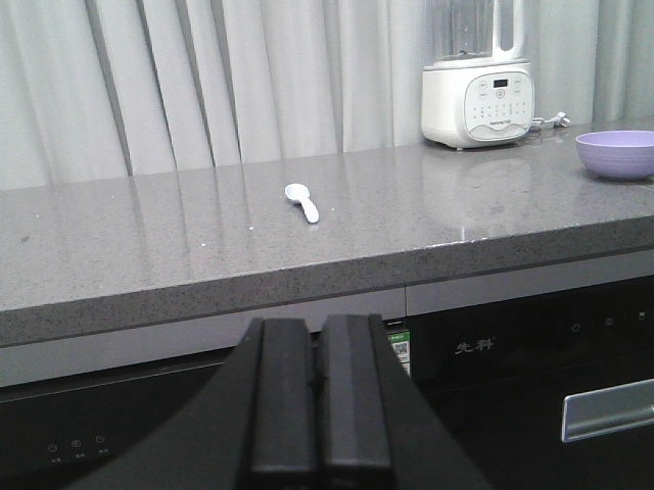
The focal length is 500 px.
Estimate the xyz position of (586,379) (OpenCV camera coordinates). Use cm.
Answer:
(35.8, 20.5, 67.5)

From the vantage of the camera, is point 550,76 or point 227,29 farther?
point 550,76

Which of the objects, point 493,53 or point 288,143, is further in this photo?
point 288,143

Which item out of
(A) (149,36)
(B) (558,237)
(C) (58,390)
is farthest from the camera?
(A) (149,36)

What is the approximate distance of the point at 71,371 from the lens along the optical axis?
531mm

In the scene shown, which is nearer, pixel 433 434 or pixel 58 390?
pixel 433 434

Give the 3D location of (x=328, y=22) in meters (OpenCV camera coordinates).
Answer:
(0.028, -0.440, 1.103)

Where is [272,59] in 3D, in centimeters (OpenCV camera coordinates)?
(-9.5, -36.3, 111.2)

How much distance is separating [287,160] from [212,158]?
0.169m

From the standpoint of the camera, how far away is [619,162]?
70.4cm

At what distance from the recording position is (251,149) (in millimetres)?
1134

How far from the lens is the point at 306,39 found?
42.83 inches

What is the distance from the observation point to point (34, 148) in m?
1.064

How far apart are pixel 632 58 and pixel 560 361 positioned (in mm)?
956

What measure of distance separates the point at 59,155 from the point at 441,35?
854 millimetres

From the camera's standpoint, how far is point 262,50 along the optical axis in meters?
1.081

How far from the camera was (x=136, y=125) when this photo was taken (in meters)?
1.077

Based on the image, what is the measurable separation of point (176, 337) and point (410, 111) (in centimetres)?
81.9

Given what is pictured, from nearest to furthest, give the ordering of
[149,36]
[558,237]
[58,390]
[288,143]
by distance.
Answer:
[58,390], [558,237], [149,36], [288,143]

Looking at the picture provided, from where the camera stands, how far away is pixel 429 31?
1.107 m

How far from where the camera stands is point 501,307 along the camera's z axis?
618 mm

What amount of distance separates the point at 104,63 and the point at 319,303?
786 millimetres

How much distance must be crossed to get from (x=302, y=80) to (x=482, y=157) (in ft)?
1.395
